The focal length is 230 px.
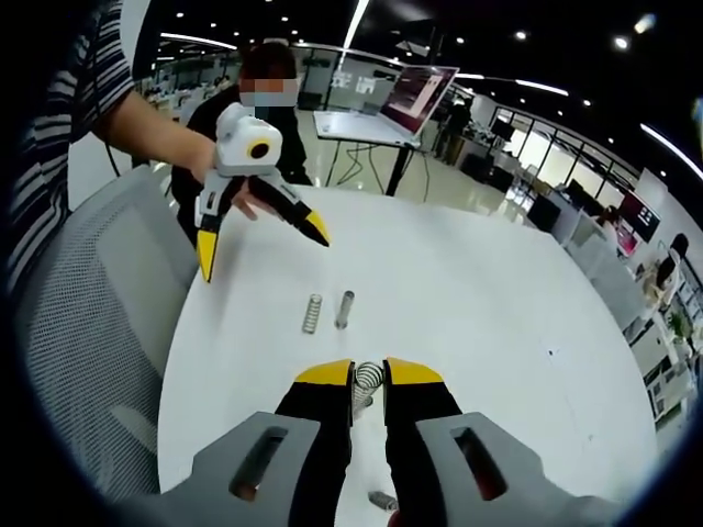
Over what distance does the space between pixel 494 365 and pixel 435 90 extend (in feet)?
2.069

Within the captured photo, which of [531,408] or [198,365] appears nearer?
[198,365]

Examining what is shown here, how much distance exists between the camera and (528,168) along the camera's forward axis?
12.554 ft

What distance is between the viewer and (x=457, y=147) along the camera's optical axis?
12.715ft

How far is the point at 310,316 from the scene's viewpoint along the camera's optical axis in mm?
273

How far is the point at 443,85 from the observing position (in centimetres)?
44.2

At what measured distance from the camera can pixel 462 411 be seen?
8.49 inches

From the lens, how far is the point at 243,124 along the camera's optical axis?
198 mm

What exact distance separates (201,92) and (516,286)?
5.579m

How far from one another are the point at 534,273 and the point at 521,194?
4.704 m

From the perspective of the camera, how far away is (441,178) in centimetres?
350.7

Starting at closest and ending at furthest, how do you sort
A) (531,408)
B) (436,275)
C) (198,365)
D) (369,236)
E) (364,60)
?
1. (198,365)
2. (531,408)
3. (436,275)
4. (369,236)
5. (364,60)

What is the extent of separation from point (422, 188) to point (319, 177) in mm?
1396

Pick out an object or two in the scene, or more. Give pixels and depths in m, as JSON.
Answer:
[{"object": "held spring", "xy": [369, 380], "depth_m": 0.114}]

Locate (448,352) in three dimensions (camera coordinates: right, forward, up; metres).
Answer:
(0.118, 0.280, -0.124)

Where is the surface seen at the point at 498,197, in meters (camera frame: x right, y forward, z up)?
(2.640, 3.821, 1.229)

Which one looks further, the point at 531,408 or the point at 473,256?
the point at 473,256

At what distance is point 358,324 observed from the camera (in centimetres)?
28.8
